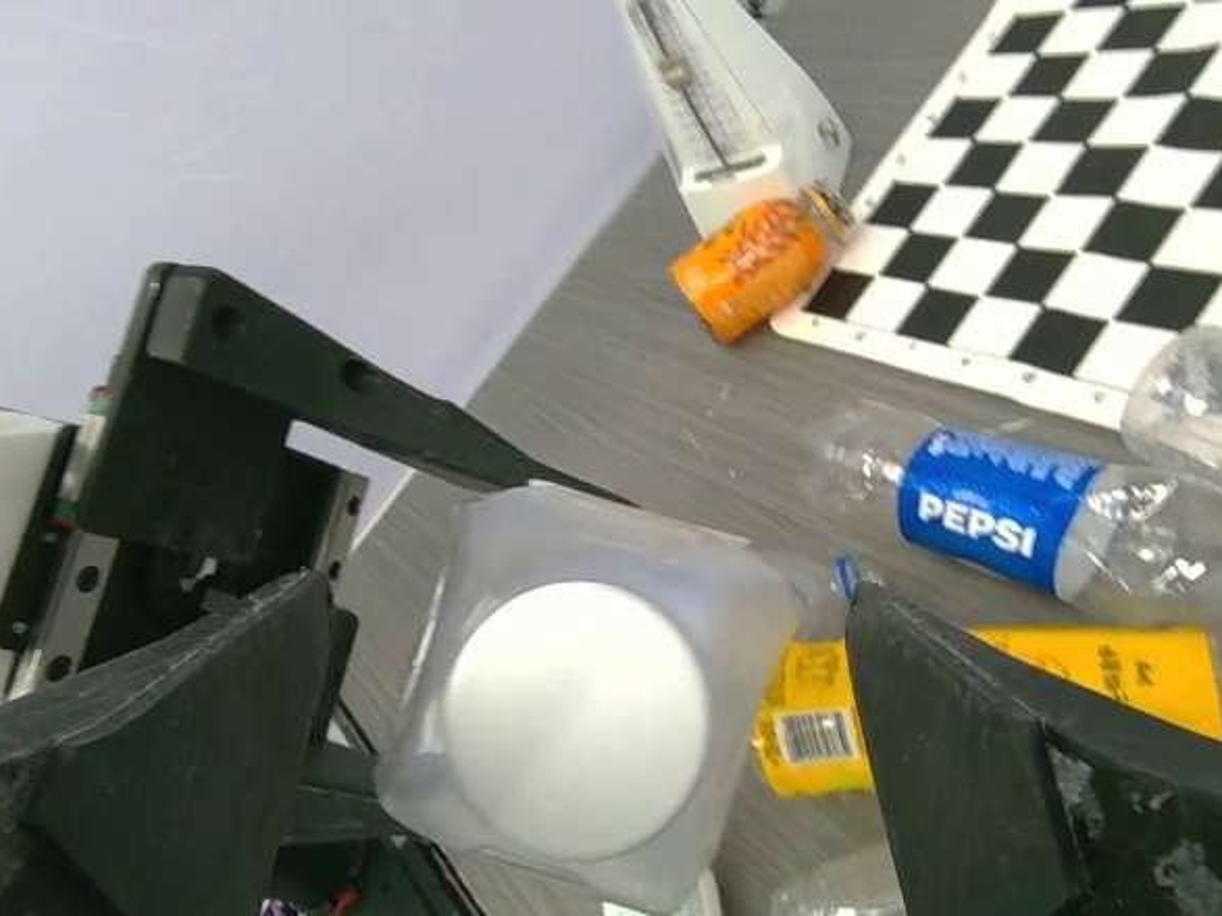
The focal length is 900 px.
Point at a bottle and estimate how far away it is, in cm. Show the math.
Pixel: (1125, 540)
Edges: (1073, 604), (1107, 465)
Span in pixels = √((1107 - 1073)² + (604 - 465)²) = 143 px
True span ≈ 5.8 cm
Distance from the camera = focal length × true span / span in pixels = 900 × 5.8 / 143 = 36.5 cm
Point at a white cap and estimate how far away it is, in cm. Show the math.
Pixel: (573, 698)
Edges: (481, 816), (674, 623)
Span in pixels = √((674 - 481)² + (816 - 623)²) = 273 px
True span ≈ 3.9 cm
Distance from the camera = focal length × true span / span in pixels = 900 × 3.9 / 273 = 12.9 cm
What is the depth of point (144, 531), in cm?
19.9
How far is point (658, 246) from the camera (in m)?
0.711
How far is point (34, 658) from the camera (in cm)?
19.0
